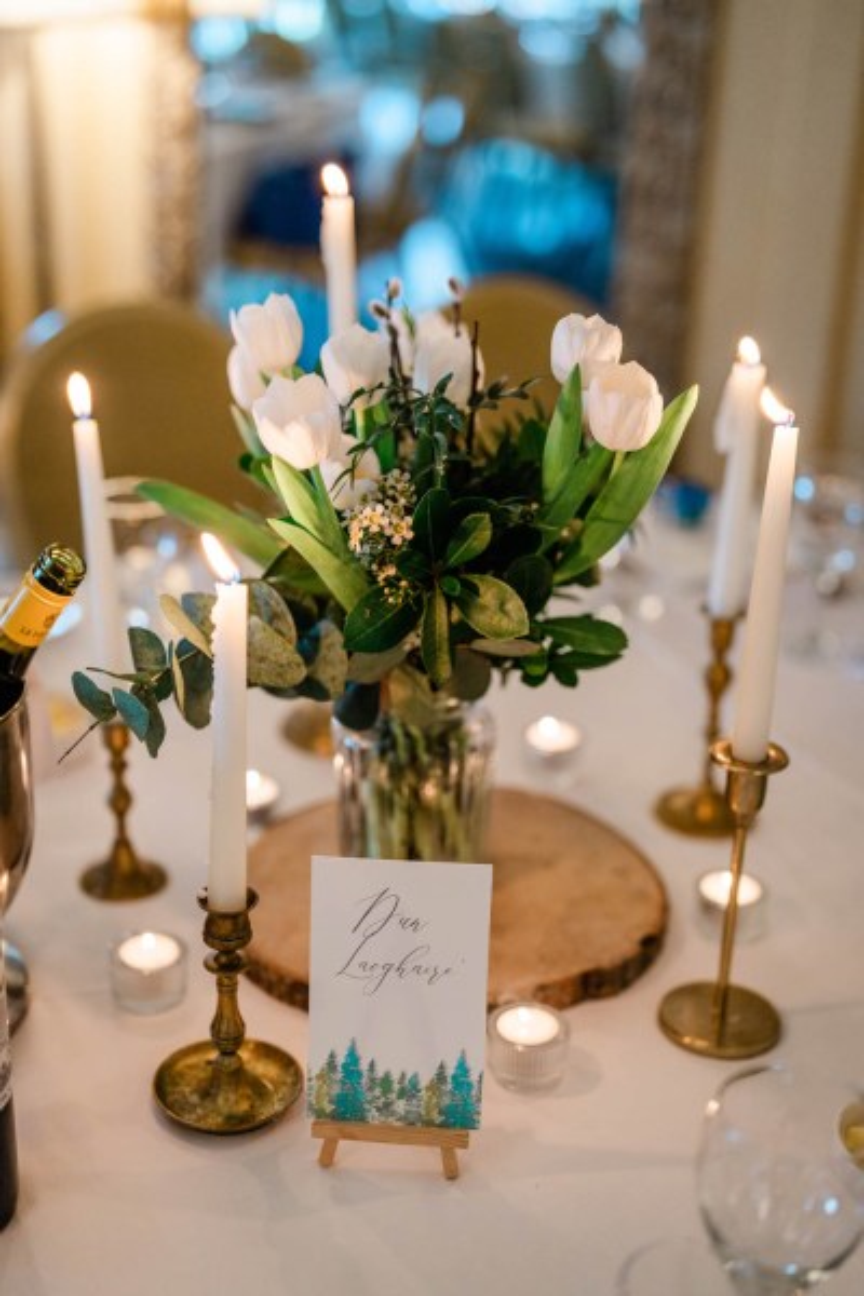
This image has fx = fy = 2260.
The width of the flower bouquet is 0.4 m.
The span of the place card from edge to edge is 0.1 m.
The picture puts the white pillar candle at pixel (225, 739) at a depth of 1.3 m.
